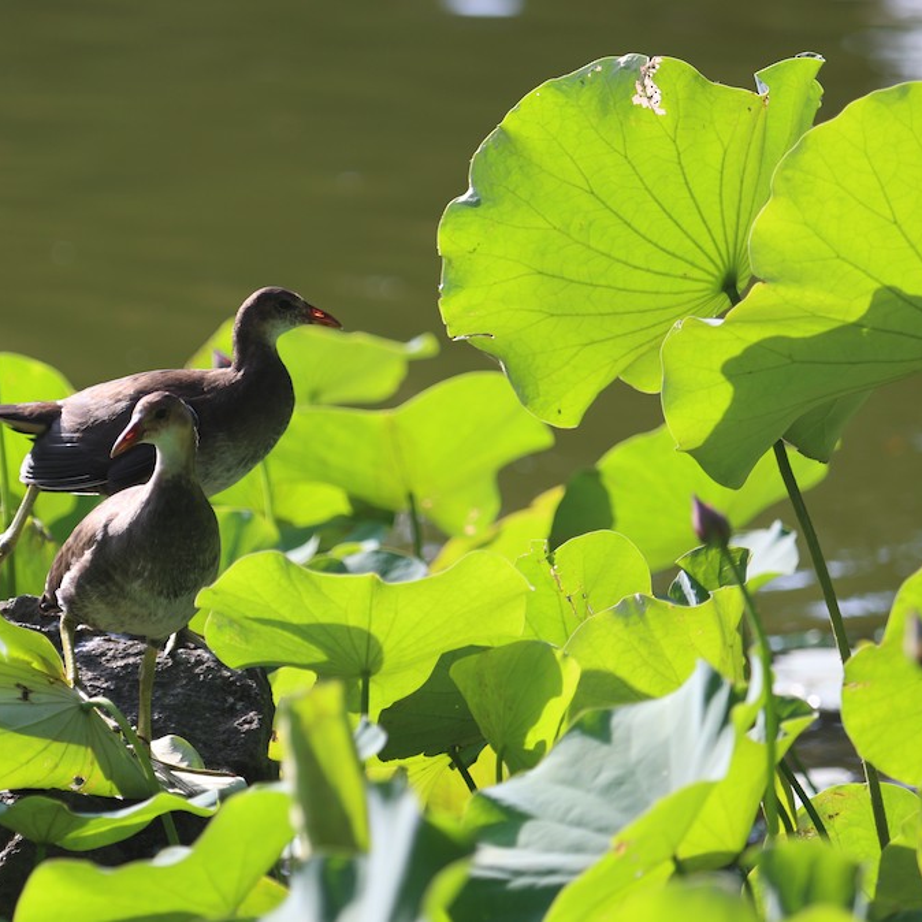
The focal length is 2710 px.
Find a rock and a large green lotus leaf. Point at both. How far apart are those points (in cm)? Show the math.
Rock: at (10, 855), depth ≈ 184.0 cm
Large green lotus leaf: at (613, 219), depth ≈ 189.8 cm
Difference in the image plane ≈ 60.6 cm
Depth difference = 189.8 − 184.0 = 5.8 cm
Straight-line distance = √(difference in the image plane² + depth difference²) = √(60.6² + 5.8²) = 60.9 cm
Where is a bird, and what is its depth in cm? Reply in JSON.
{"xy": [208, 393], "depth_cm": 223.0}
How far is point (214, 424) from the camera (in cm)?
220.1
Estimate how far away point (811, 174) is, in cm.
173.7
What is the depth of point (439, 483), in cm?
249.7
